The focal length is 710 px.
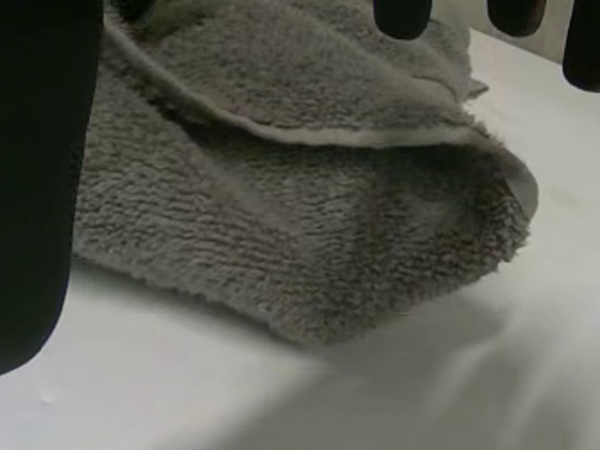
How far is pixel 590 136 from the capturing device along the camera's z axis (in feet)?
1.65

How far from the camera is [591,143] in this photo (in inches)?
19.41

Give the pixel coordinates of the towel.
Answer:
[293, 197]

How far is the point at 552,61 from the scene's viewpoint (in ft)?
2.21

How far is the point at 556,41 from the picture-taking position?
668 mm
